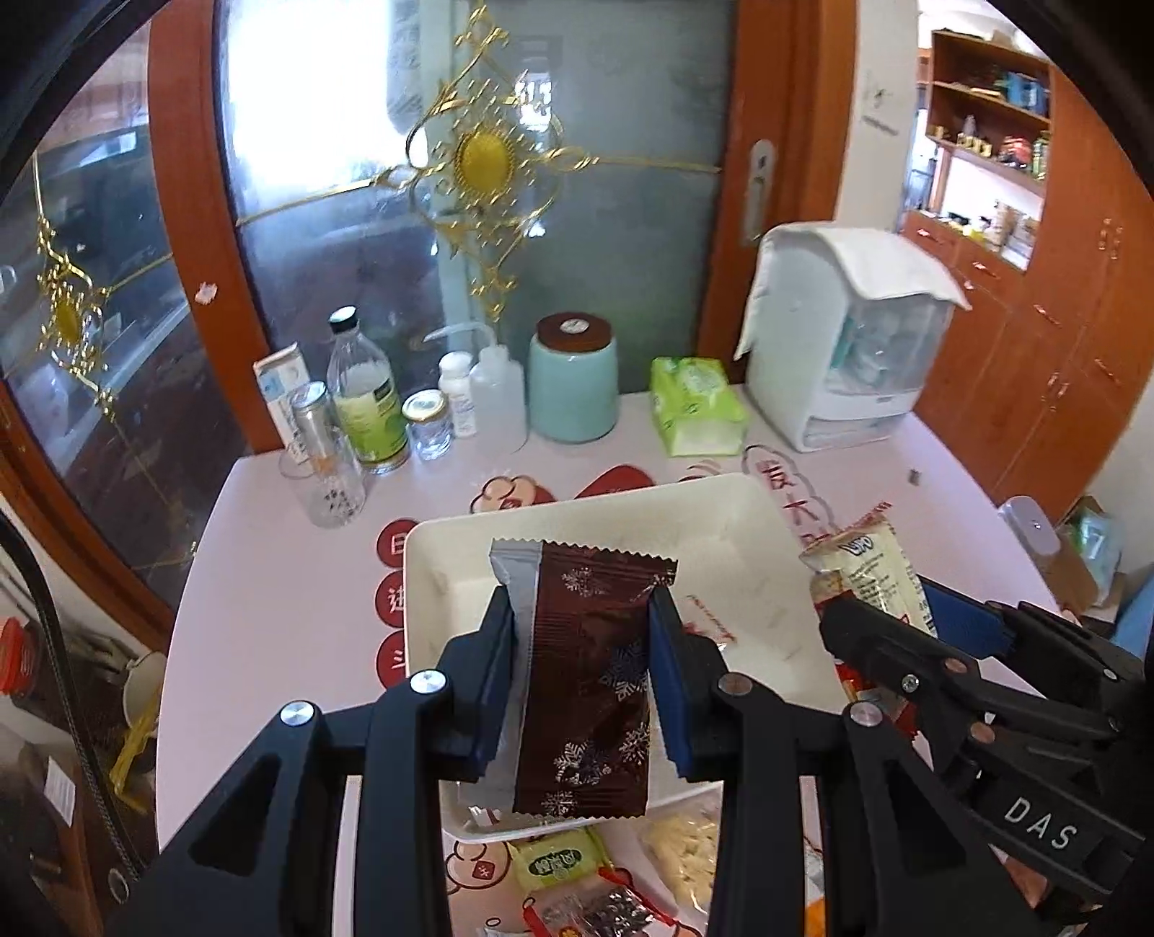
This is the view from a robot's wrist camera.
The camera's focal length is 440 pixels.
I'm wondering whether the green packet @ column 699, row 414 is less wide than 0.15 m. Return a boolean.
true
